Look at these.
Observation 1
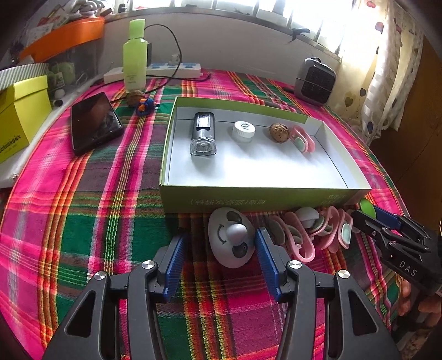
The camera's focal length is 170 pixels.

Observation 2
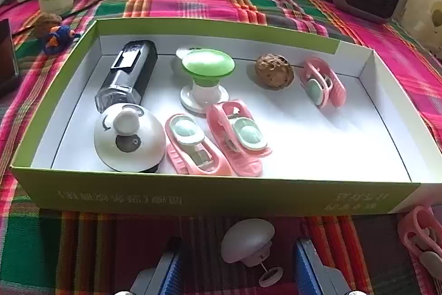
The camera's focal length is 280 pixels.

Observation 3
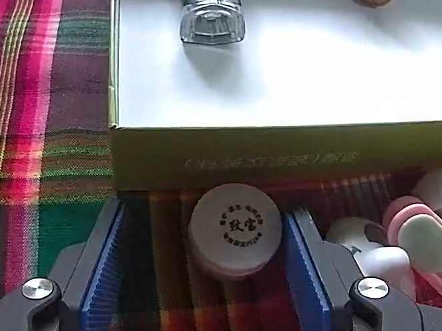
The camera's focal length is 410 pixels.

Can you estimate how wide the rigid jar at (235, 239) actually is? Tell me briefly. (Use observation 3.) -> Something like 2.8 centimeters.
